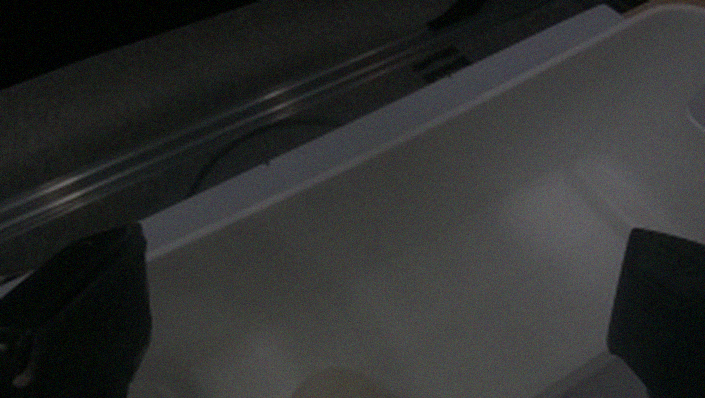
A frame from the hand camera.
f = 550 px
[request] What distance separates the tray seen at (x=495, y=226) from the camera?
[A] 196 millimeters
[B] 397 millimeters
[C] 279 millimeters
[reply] C
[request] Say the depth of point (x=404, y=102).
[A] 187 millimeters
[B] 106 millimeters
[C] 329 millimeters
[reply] C
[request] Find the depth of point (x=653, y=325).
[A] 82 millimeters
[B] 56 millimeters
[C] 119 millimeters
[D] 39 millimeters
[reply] A
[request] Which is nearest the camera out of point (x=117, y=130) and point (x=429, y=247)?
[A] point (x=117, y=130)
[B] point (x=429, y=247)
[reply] B
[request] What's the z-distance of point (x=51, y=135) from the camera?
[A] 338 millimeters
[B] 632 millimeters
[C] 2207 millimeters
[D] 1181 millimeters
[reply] D
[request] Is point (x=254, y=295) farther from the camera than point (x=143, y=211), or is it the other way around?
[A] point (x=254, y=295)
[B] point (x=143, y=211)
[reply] B
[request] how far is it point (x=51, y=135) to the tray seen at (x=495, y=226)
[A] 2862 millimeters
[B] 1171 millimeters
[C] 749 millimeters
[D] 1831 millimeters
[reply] B
